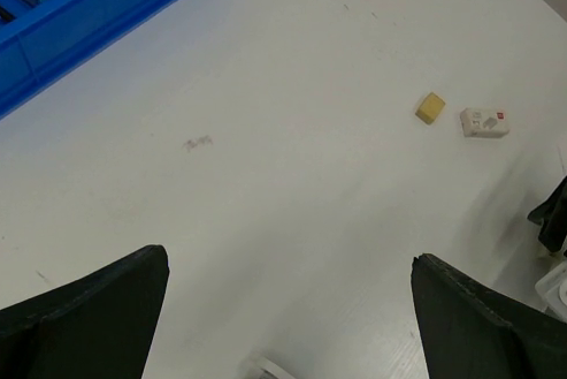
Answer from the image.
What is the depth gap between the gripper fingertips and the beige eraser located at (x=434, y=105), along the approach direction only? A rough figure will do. 34 cm or so.
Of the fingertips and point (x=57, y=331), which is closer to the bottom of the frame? Point (x=57, y=331) is closer to the bottom edge than the fingertips.
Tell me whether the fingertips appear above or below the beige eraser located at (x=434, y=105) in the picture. In the picture, the fingertips are below the beige eraser located at (x=434, y=105).
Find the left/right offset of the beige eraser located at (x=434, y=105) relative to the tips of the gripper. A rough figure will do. Approximately 15 cm right.
